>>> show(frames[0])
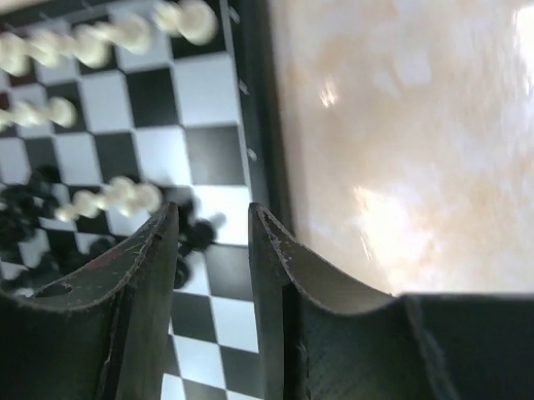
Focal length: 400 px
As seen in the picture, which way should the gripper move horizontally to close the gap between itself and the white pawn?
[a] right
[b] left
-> b
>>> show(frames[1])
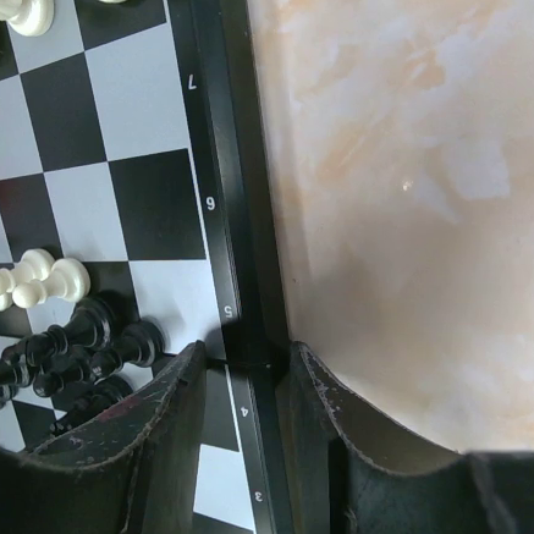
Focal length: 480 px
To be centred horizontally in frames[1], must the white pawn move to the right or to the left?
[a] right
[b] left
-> a
